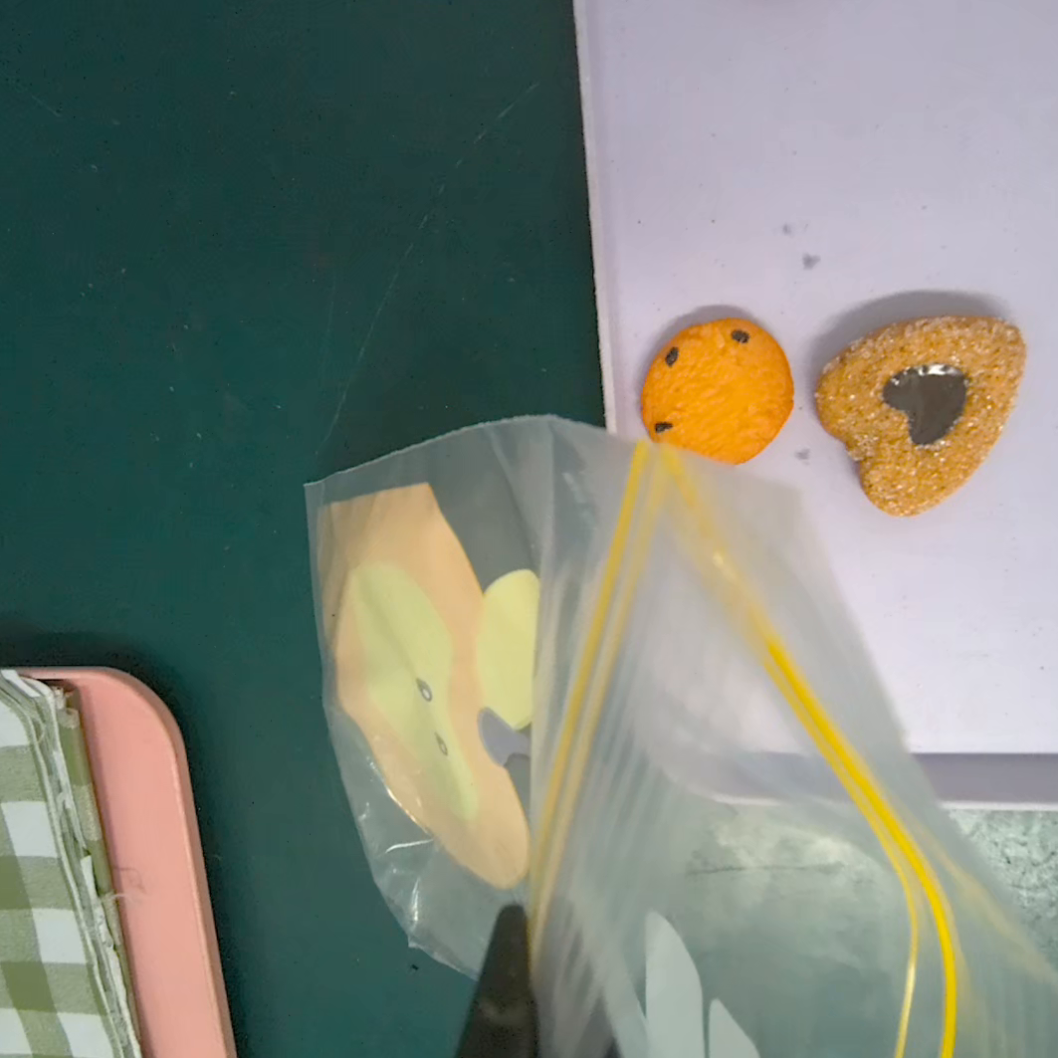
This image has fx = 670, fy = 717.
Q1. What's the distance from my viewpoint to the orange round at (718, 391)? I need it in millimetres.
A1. Approximately 192 mm.

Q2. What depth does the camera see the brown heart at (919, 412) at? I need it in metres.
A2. It's roughly 0.182 m from the lens.

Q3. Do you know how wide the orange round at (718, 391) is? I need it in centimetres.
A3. It's about 4.2 cm across.

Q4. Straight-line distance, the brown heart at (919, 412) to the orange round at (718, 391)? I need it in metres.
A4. About 0.053 m.

